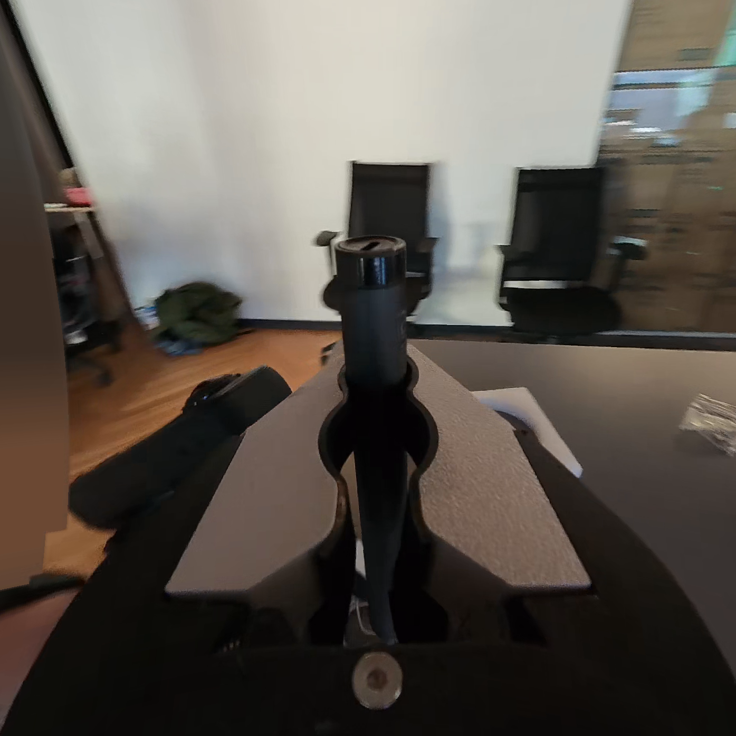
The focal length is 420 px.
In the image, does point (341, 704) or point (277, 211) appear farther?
point (277, 211)

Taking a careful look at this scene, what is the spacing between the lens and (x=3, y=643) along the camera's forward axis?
174 mm

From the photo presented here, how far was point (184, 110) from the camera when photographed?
229.7 cm

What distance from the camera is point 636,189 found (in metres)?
2.248

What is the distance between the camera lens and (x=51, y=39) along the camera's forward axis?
222.6 cm

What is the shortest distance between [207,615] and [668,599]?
67mm

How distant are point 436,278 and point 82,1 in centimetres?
215.4

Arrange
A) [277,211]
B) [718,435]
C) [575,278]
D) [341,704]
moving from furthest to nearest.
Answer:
[277,211], [575,278], [718,435], [341,704]

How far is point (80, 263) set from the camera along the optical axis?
2.327 meters

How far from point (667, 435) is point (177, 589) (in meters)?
0.439

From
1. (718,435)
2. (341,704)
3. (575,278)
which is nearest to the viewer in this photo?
(341,704)

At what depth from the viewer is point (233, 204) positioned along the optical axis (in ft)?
8.282

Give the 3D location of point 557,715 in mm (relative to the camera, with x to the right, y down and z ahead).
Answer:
(21, 39, 45)

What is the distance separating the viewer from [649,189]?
2.232 meters

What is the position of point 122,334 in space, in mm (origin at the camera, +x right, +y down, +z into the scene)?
(-1670, -217, 2995)

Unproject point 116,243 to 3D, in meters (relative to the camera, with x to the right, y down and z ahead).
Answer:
(-1.555, -0.767, 2.756)

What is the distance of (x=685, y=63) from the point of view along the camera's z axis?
6.394 ft

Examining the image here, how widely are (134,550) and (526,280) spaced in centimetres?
244.9

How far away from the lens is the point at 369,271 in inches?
3.76

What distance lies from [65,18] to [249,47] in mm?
898

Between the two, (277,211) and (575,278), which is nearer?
(575,278)

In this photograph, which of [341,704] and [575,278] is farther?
[575,278]

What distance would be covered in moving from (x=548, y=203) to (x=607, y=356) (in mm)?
1939
